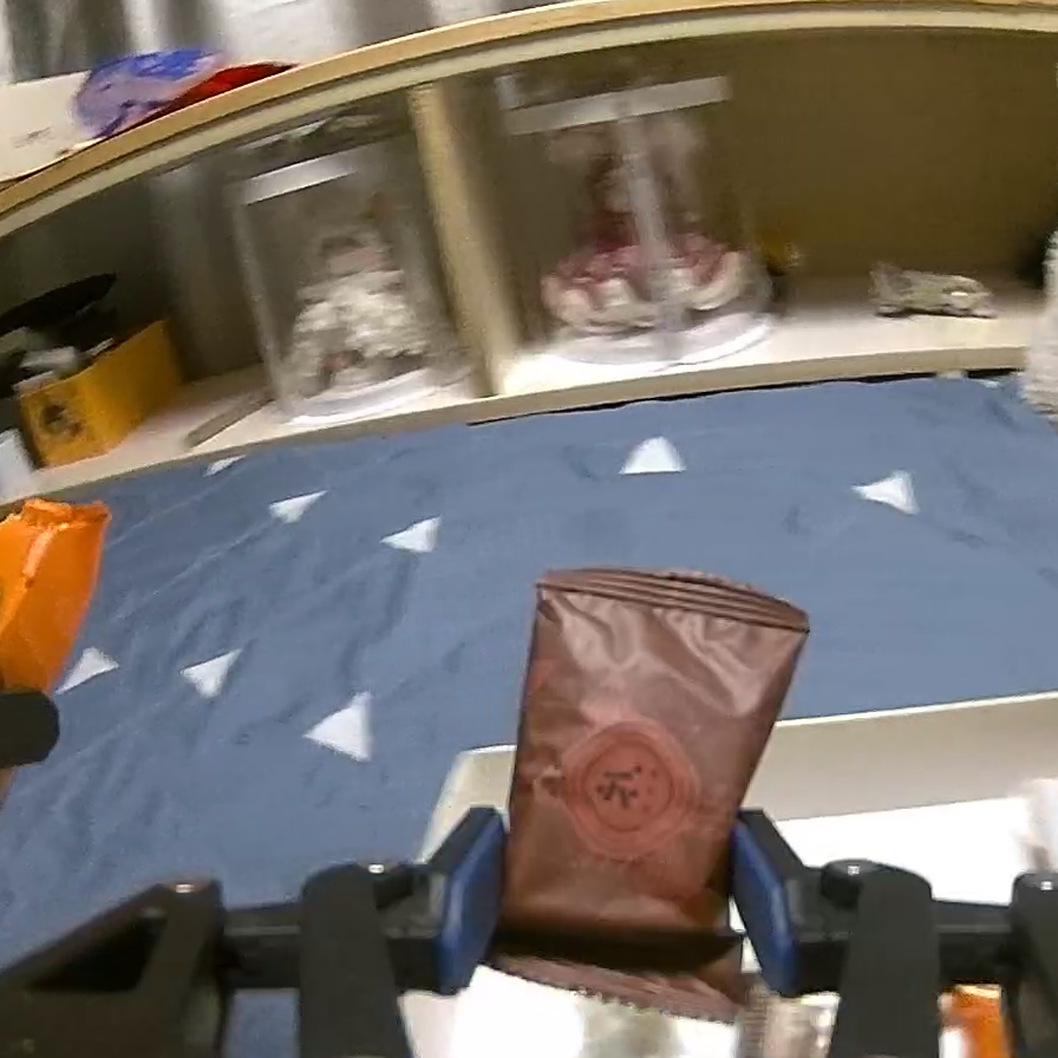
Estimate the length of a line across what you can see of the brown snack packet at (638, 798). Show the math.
Physical size ≈ 7.0 cm
Opposite edges: (604, 994), (679, 573)
Size in the image = √((679 − 604)² + (994 − 573)²) = 428 px
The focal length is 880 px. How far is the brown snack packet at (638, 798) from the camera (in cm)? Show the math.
Distance = focal length × physical size / size in the image = 880 × 7.0 / 428 = 14.4 cm
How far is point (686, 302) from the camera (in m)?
0.637
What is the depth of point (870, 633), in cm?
41.6
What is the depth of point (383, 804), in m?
0.383
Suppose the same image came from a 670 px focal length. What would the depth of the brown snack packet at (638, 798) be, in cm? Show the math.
Distance = focal length × physical size / size in the image = 670 × 7.0 / 428 = 11.0 cm
